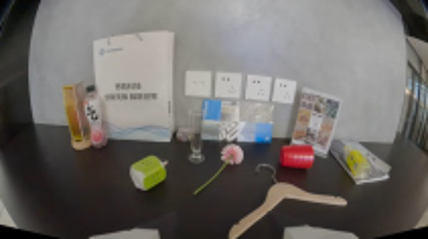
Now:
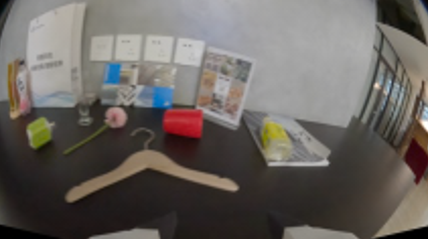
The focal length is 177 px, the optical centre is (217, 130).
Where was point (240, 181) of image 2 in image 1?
[346, 197]
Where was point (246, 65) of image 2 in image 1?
[335, 104]
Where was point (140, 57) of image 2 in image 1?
[241, 95]
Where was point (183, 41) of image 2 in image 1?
[280, 81]
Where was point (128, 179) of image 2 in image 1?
[275, 209]
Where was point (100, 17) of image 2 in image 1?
[193, 51]
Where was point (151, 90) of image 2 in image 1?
[252, 126]
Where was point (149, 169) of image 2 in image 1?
[285, 198]
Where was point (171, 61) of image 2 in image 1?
[269, 100]
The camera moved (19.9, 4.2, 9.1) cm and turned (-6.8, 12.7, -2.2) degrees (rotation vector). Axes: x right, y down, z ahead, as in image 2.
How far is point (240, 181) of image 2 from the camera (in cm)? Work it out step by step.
In image 1: (346, 197)
Lens distortion: too large to triangulate
Depth ~ 34.5 cm
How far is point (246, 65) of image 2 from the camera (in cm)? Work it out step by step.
In image 1: (335, 104)
Lens distortion: too large to triangulate
Depth ~ 45.8 cm
